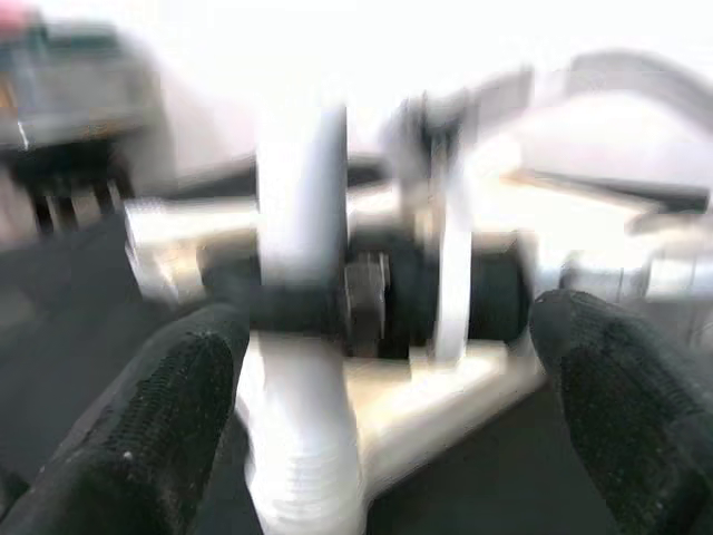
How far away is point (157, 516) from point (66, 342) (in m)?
0.419

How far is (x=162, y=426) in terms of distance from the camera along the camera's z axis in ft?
0.206

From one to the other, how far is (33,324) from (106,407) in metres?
0.459

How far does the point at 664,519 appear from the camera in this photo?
6.1 cm

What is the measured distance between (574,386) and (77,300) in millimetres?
507

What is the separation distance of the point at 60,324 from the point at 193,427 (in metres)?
0.442

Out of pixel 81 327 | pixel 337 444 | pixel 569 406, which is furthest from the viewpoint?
pixel 81 327

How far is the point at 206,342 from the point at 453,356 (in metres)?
0.090

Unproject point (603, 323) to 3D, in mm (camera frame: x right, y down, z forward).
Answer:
(41, 10, 77)

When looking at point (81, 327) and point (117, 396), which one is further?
point (81, 327)

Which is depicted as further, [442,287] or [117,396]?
[442,287]

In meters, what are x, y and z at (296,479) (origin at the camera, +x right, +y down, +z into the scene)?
(-0.029, 0.098, 0.208)

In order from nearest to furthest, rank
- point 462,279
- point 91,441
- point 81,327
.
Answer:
point 91,441 < point 462,279 < point 81,327

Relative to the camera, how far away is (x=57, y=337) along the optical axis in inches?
16.19

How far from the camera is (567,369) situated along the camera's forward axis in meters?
0.083

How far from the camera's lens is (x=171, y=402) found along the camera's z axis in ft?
0.216

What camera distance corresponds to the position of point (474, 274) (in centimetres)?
14.3

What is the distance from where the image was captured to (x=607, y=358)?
2.83 inches

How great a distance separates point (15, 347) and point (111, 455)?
0.442 meters

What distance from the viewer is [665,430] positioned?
2.39 inches

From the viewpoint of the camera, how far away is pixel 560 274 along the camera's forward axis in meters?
0.147

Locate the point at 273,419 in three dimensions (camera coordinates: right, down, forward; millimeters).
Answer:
(-39, 69, 203)

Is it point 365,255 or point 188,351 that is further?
point 365,255
